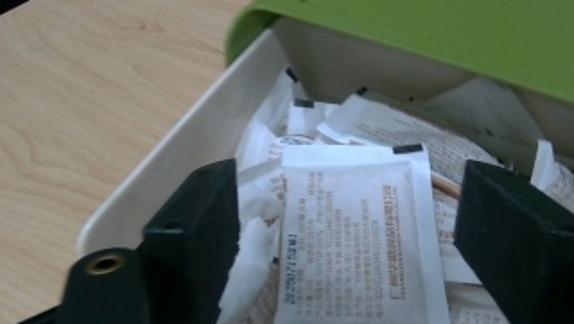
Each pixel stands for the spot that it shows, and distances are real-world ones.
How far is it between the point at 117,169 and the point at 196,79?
0.10m

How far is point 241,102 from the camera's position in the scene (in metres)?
0.15

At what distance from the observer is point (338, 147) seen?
138 millimetres

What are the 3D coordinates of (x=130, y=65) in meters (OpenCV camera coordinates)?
(-0.133, -0.082, 0.341)

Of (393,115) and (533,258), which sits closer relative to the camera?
(533,258)

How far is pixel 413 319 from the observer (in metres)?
0.11

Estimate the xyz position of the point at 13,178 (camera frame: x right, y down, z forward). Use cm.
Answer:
(-18.2, 1.1, 26.9)

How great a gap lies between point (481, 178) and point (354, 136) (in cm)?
6.9

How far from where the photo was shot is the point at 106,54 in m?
0.35

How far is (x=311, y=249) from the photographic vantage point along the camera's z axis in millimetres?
120

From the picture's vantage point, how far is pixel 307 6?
5.49 inches

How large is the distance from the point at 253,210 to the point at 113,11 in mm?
352

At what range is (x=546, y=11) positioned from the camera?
0.448ft

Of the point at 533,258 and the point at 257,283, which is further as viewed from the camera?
the point at 257,283

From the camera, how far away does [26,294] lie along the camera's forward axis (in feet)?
0.70

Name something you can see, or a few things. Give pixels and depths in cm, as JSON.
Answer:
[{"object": "white tray", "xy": [165, 176], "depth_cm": 12.5}, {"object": "green lid", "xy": [504, 18], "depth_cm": 13.4}, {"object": "flat white paper sachet", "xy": [359, 256], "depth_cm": 11.7}]

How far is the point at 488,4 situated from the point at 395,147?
0.07 meters

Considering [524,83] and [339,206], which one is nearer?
[524,83]
